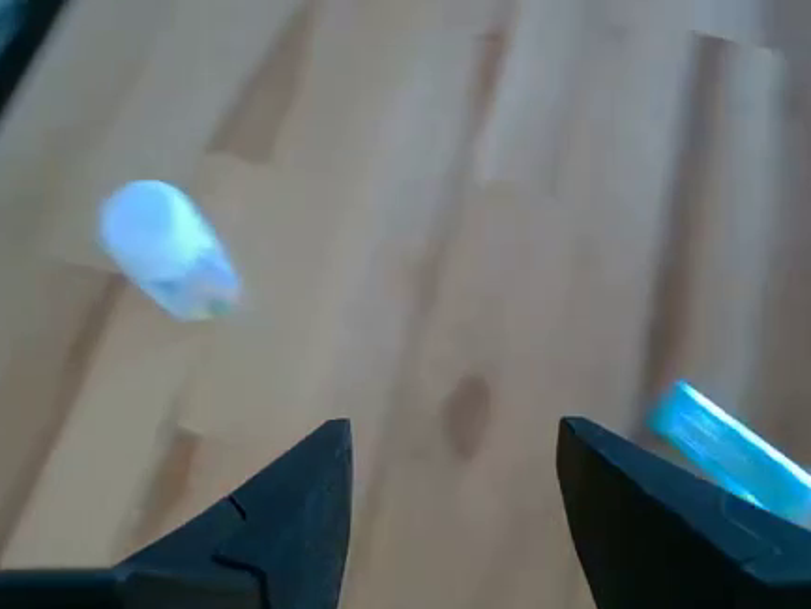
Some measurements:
1. What distance separates the white cap at (156, 231) from the camera? Reply in plain English.
Approximately 0.203 meters.
2. Does a 0.016 meters opening suffice to grasp the white cap at (156, 231) across its width?
nope
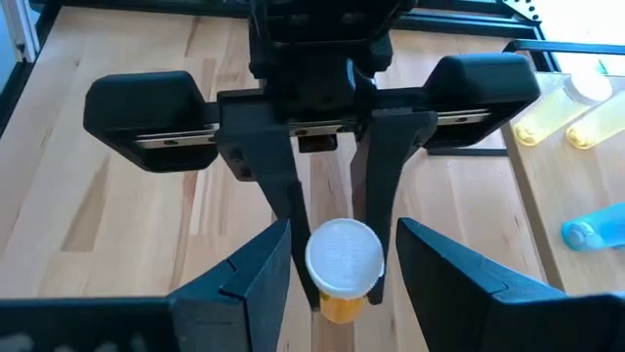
3. What distance separates the white cap at (344, 247) from the camera? Reply in plain English.
Approximately 0.104 meters.
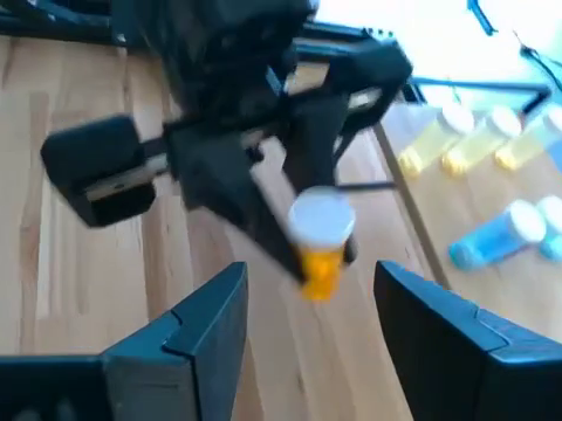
4. What distance separates the white cap at (559, 215) from the camera? Reply in plain English.
Approximately 0.247 meters.
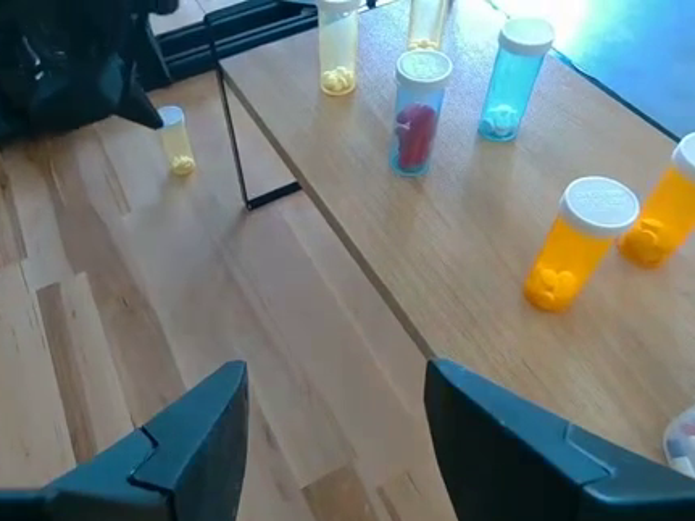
5. What distance separates the white cap at (599, 210) from the camera? Reply in plain English.
Approximately 0.191 meters.
